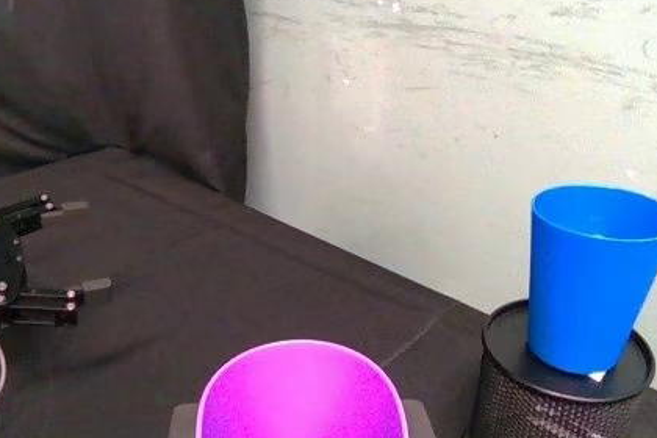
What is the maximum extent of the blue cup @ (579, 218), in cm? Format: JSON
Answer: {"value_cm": 9.3}
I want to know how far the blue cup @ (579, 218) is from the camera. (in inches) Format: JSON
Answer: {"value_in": 12.7}
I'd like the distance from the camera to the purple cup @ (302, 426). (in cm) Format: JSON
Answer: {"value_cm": 17.3}
